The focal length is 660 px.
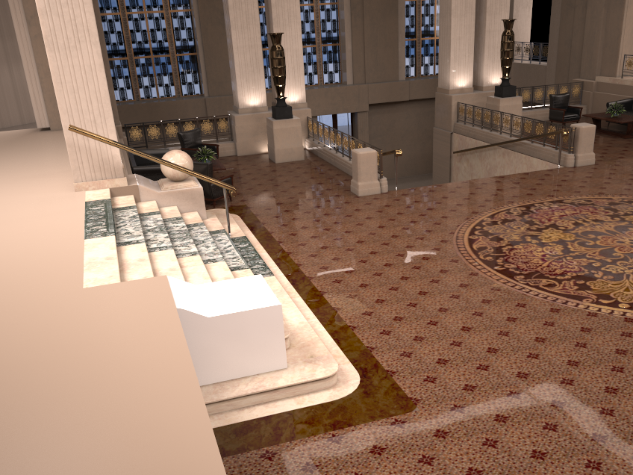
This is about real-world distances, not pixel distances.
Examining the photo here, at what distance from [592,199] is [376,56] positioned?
1437 centimetres

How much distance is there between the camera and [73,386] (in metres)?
4.48

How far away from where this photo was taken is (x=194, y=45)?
23.0m

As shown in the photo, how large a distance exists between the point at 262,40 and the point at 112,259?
713 inches

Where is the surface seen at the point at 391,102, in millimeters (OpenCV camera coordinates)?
(2838, -5030, 25334)

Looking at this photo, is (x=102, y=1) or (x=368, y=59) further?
(x=368, y=59)

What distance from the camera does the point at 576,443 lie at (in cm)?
502

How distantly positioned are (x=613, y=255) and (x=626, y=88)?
11177mm

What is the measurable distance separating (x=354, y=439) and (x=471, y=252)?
4.71m

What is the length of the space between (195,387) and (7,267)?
350 cm

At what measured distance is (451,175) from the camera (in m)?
18.6

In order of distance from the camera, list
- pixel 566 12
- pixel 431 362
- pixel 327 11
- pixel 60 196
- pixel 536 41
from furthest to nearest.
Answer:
1. pixel 536 41
2. pixel 327 11
3. pixel 566 12
4. pixel 60 196
5. pixel 431 362

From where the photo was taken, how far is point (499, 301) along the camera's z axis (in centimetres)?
766

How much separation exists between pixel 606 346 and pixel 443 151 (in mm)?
12799

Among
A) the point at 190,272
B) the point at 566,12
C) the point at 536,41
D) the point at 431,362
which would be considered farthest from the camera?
the point at 536,41

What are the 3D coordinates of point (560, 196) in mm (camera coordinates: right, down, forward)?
(4361, -737, 11750)

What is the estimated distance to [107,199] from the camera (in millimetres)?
9340

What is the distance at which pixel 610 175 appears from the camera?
1290 centimetres

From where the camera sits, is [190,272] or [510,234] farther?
[510,234]

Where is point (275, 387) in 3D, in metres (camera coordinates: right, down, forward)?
(-0.37, 1.35, 5.85)

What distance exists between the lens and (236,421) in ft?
18.4

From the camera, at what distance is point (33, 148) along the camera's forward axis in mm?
13543

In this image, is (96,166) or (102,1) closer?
(96,166)
